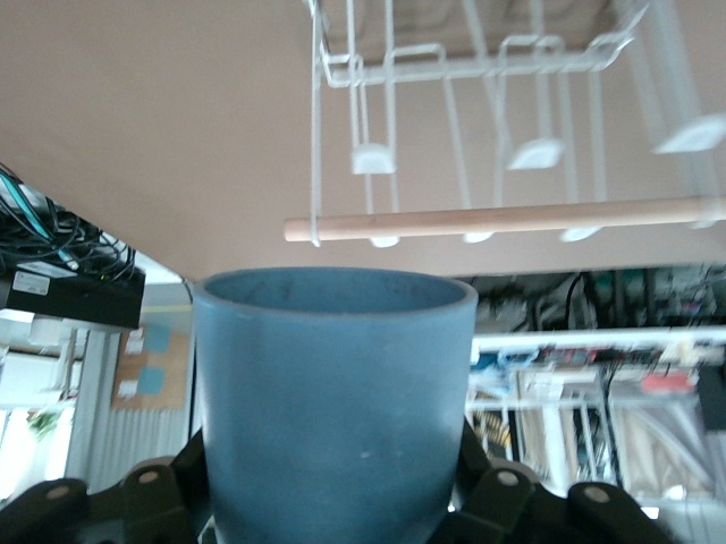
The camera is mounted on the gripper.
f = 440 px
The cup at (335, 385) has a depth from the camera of 8.7 cm.
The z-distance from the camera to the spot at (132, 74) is 36.6 cm.
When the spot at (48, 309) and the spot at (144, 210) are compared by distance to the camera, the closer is the spot at (144, 210).
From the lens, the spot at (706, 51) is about 35.6 cm away.
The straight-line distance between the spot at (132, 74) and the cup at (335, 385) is 38.9 cm.
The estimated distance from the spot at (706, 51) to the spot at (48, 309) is 93.8 cm.
